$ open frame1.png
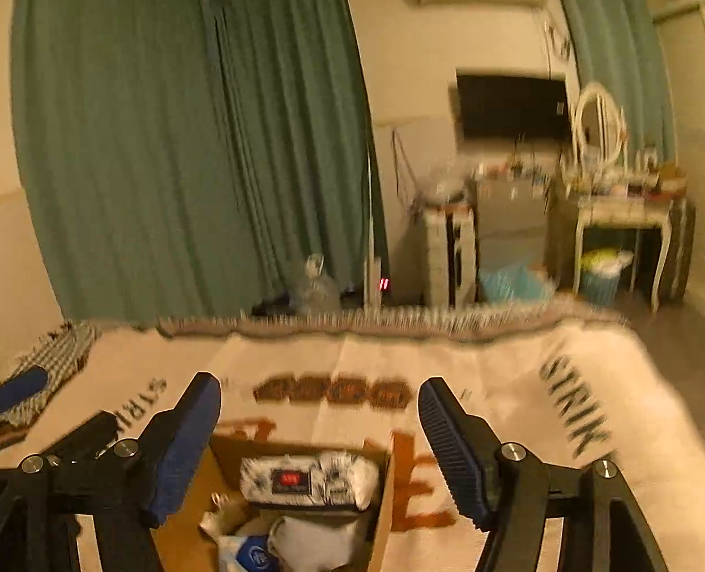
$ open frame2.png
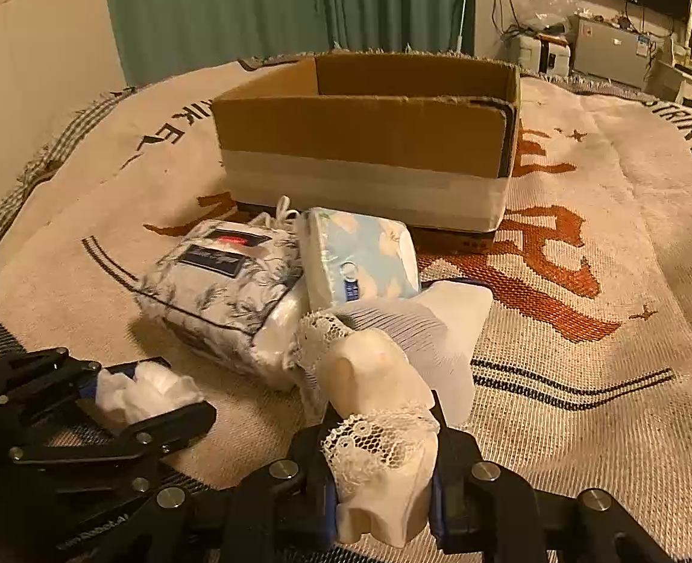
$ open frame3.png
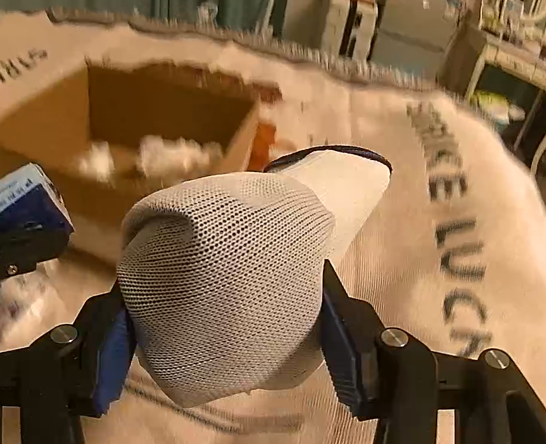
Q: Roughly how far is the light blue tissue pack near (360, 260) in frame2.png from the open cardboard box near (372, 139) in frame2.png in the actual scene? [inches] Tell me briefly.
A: Somewhere around 3.3 in.
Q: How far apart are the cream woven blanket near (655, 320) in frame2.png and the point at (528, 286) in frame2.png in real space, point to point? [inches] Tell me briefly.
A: Somewhere around 3.7 in.
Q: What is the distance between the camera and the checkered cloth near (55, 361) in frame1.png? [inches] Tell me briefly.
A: Estimated at 25.7 in.
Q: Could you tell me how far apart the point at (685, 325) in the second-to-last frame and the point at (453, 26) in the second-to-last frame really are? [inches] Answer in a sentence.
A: The distance is about 87.7 in.
